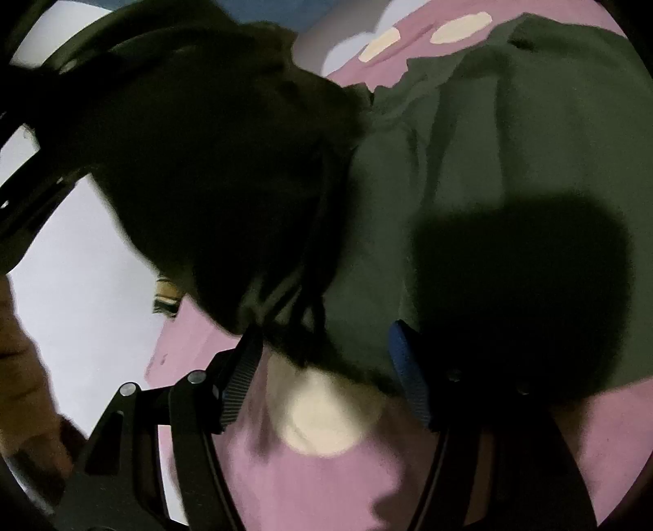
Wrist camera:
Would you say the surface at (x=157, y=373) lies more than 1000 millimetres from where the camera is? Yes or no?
No
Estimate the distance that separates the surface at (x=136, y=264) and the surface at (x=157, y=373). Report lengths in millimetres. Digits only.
534
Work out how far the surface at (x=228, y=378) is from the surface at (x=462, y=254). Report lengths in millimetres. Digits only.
102
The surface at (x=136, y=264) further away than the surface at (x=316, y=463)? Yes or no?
Yes
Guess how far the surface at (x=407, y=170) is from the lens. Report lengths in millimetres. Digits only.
131
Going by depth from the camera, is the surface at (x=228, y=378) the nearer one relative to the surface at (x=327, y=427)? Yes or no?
Yes
